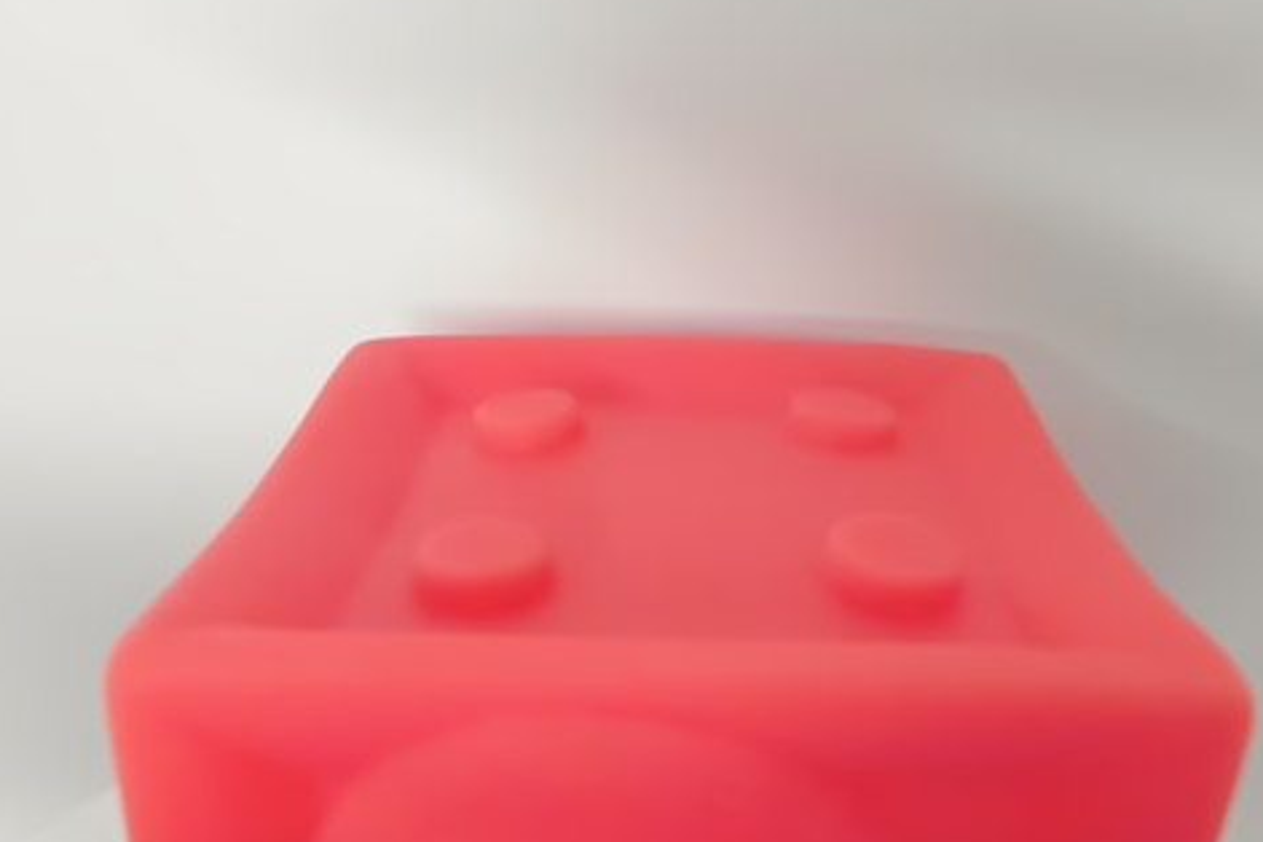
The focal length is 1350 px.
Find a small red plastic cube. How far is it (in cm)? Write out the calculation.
Location: (602, 660)
Opposite edges: (113, 663), (1229, 663)
Apparent size = 1229 - 113 = 1116 px
Actual size: about 5.6 cm
Depth = focal length * actual size / apparent size = 1350 * 5.6 / 1116 = 6.8 cm
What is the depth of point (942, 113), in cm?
11.8
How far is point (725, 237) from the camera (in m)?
0.12
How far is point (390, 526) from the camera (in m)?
0.08
